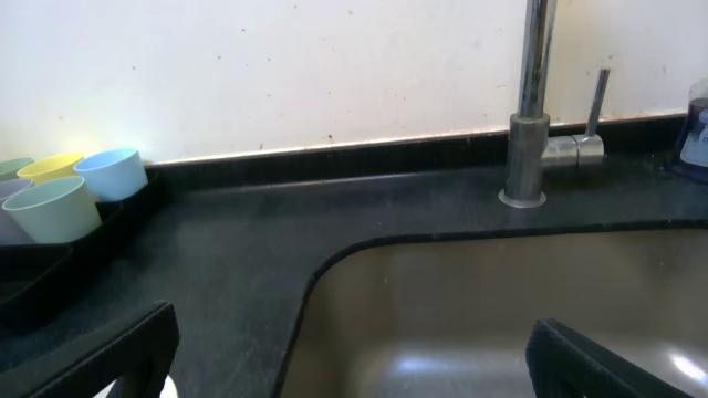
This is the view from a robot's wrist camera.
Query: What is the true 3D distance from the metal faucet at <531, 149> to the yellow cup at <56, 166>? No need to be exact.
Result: 616 mm
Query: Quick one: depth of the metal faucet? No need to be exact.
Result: 369 mm
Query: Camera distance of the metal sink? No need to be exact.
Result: 423 mm
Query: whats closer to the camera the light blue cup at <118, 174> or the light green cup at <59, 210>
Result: the light green cup
